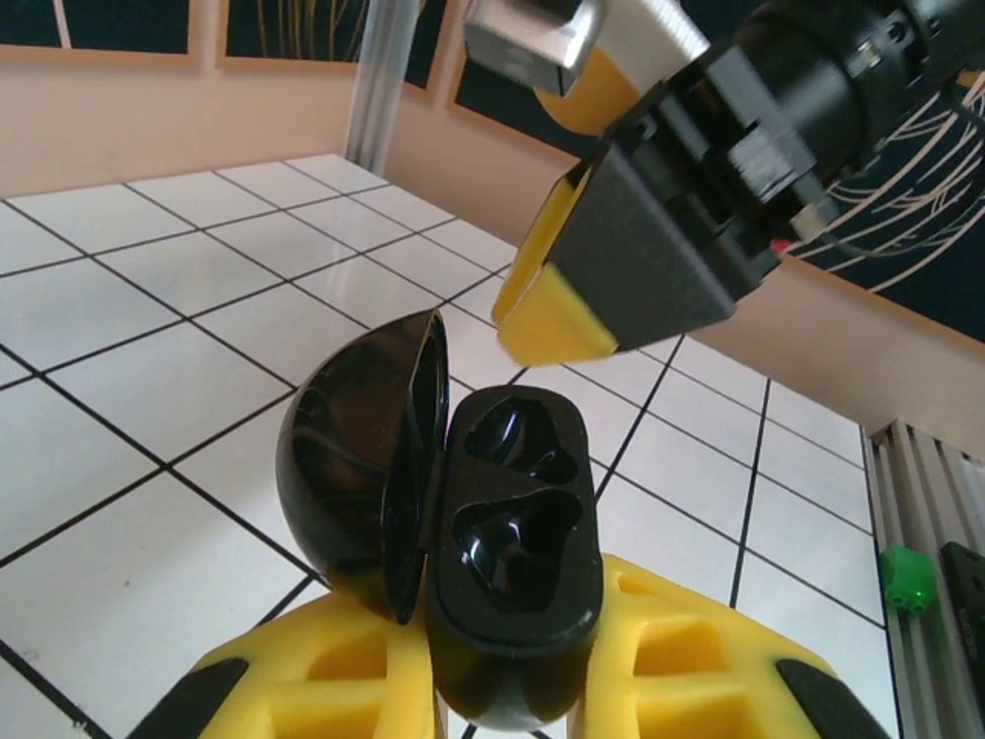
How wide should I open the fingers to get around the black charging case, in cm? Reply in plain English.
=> I'd put it at 4.4 cm.
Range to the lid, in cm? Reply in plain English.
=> I'd say 6.5 cm.
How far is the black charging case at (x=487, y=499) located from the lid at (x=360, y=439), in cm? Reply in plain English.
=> I'd say 1.9 cm.
